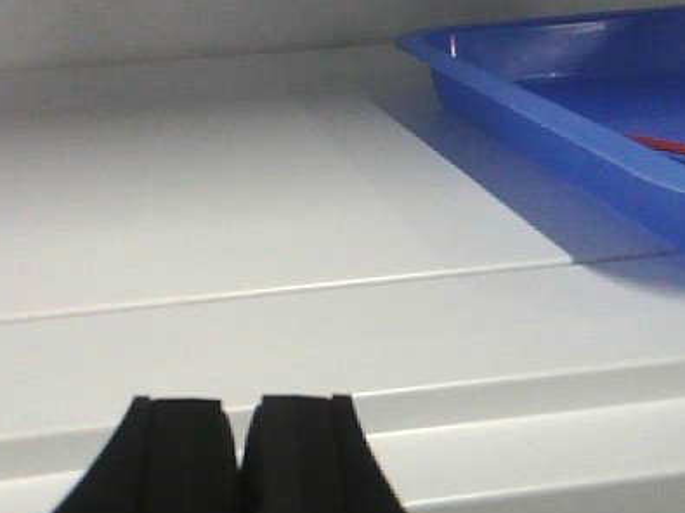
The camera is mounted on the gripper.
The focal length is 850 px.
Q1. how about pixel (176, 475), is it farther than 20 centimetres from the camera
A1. no

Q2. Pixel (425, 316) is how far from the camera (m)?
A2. 0.233 metres or so.

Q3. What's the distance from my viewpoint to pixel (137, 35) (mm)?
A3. Roughly 565 millimetres.

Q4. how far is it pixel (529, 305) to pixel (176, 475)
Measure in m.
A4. Roughly 0.158 metres in a straight line.

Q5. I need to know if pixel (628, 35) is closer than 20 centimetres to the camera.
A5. no

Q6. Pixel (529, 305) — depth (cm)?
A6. Its depth is about 23.7 centimetres.

